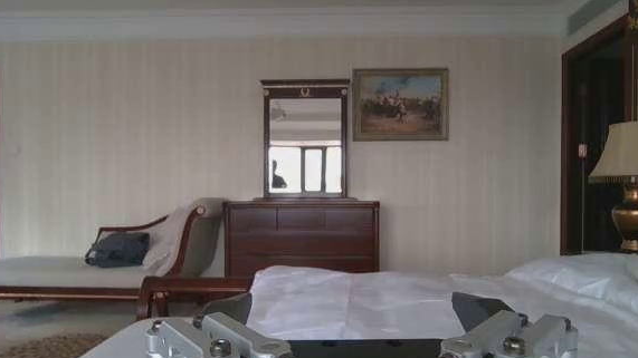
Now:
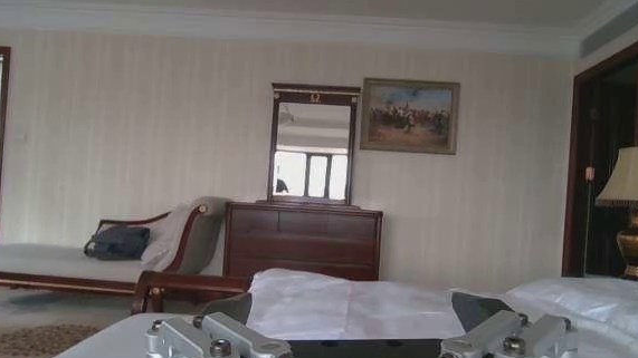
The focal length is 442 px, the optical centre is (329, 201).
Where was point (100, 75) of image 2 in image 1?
[88, 83]
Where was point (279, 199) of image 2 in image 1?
[276, 195]
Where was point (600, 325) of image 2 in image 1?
[596, 301]
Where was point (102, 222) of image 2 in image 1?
[101, 230]
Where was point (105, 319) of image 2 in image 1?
[111, 326]
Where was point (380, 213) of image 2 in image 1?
[377, 203]
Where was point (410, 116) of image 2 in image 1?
[401, 104]
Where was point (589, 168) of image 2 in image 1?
[582, 146]
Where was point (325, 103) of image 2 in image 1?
[316, 96]
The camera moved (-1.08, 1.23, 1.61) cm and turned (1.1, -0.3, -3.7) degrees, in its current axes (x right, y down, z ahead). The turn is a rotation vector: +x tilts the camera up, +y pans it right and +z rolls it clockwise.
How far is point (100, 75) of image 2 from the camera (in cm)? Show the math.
In image 1: (88, 83)
Lens distortion: small
Without the rotation = (88, 83) rotated by (-1.1, 0.3, 3.7) degrees = (100, 77)
Parallax in y = 77 − 75 = 2 px, too small to triangulate
Depth ≈ 376.7 cm
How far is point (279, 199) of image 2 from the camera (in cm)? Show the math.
In image 1: (276, 195)
Lens distortion: small
Without the rotation = (276, 195) rotated by (-1.1, 0.3, 3.7) degrees = (279, 200)
Parallax in y = 200 − 199 = 1 px, too small to triangulate
Depth ≈ 368.2 cm
